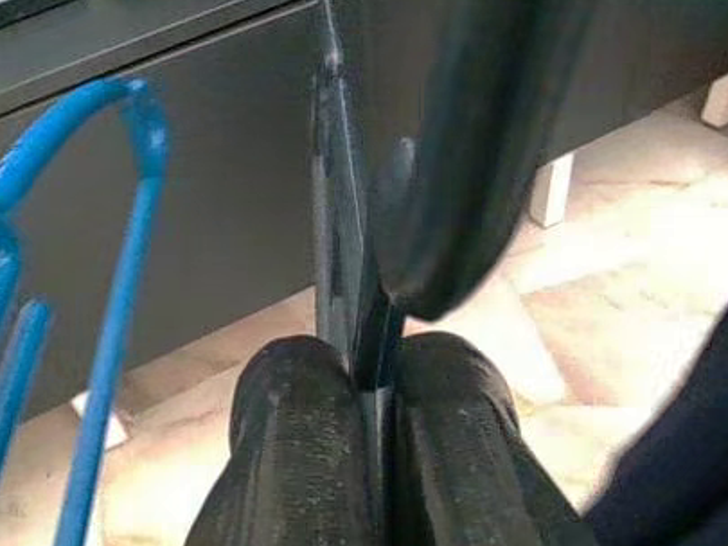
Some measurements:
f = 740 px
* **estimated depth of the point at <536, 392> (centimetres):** 95.5
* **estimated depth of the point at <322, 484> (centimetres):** 6.2
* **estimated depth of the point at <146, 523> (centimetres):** 85.0
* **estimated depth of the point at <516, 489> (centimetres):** 6.4
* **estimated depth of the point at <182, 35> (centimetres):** 56.6
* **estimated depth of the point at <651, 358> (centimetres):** 97.6
